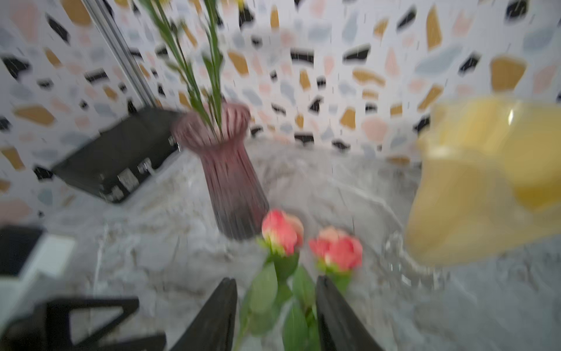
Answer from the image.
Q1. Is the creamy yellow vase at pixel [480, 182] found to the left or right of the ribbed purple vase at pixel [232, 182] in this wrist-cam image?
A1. right

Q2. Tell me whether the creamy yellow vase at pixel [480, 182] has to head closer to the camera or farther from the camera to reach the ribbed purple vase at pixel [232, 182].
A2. farther

